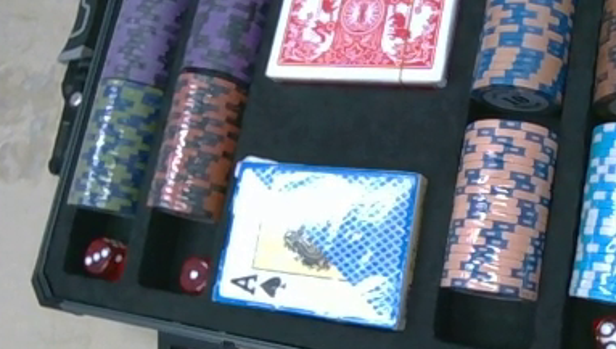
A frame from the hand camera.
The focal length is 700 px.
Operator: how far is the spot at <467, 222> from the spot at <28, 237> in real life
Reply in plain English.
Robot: Measured point to point, the spot at <28, 237> and the spot at <467, 222> are 12.6 inches apart.
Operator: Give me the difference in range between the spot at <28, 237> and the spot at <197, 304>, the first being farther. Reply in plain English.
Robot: Along the viewing axis, the spot at <28, 237> lies beyond the spot at <197, 304> by 5.6 inches.
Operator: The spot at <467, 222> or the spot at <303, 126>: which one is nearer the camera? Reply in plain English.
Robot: For the spot at <467, 222> versus the spot at <303, 126>, closer to the camera is the spot at <467, 222>.
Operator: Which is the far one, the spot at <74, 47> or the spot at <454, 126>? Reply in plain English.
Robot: Out of the spot at <74, 47> and the spot at <454, 126>, the one further from the camera is the spot at <74, 47>.
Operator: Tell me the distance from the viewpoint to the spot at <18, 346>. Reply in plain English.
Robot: From where the picture was taken, the spot at <18, 346> is about 18.2 inches away.
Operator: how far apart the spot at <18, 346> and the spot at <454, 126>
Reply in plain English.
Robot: In the real scene, the spot at <18, 346> and the spot at <454, 126> are separated by 12.4 inches, point to point.
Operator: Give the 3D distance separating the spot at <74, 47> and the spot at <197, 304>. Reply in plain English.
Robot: The spot at <74, 47> and the spot at <197, 304> sit about 9.1 inches from each other.
